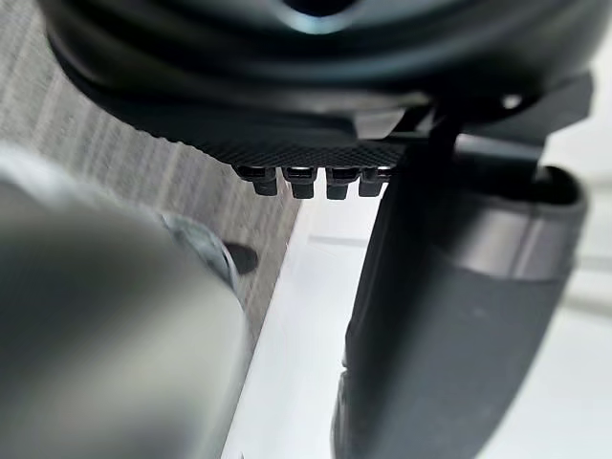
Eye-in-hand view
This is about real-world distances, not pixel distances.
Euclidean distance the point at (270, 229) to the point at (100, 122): 36 centimetres.
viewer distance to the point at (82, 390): 14 centimetres.
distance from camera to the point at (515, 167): 5 centimetres.
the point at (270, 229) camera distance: 64 centimetres.
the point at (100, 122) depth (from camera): 51 centimetres.
